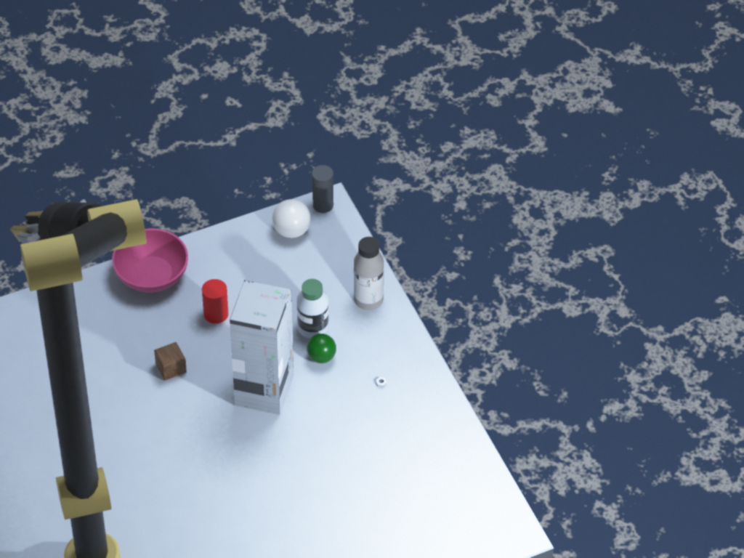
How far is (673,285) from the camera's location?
511.6cm

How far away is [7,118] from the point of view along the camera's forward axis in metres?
5.37

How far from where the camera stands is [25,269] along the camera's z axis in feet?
10.60

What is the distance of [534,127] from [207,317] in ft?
4.98

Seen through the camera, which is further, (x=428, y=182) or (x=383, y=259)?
(x=428, y=182)

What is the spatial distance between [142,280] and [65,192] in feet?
4.10

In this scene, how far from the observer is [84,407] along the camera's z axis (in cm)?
343.5

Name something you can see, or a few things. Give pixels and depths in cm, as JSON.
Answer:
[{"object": "bottle", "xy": [312, 309], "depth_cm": 392.8}, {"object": "cylinder", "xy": [215, 301], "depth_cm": 395.4}]

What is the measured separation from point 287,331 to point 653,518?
3.921ft

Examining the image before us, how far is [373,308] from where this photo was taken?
401.0cm

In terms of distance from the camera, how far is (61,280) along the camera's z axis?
3217 mm

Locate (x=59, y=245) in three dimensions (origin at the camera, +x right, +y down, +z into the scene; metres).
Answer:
(-0.362, -0.038, 3.212)

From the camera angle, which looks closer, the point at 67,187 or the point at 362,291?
the point at 362,291

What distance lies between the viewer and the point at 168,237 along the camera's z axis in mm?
4058

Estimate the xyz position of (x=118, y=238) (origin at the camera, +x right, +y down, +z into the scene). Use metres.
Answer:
(-0.309, -0.049, 3.367)

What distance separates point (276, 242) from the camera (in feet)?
13.42

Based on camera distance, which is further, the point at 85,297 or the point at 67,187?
the point at 67,187

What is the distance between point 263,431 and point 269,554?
0.671ft
